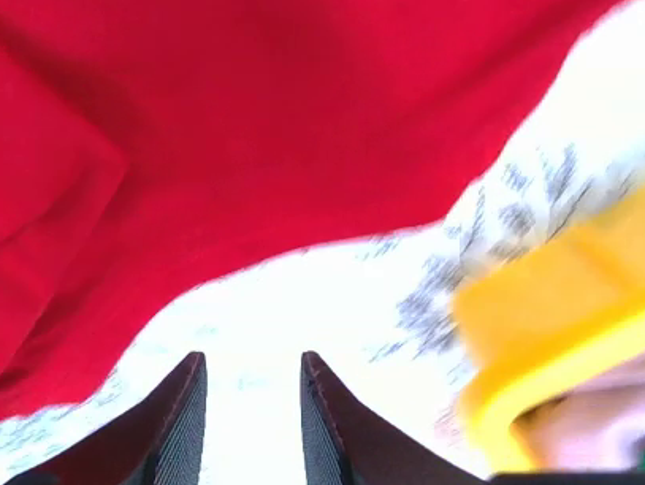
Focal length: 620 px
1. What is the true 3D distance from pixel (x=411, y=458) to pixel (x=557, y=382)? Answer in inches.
4.1 in
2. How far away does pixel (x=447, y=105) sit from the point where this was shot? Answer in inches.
7.3 in
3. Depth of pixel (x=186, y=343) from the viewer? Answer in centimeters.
22.2 cm
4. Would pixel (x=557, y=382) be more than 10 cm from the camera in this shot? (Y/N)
Y
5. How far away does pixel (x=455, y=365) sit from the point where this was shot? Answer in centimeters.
25.2 cm
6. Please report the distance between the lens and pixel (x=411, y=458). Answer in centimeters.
8.3 cm
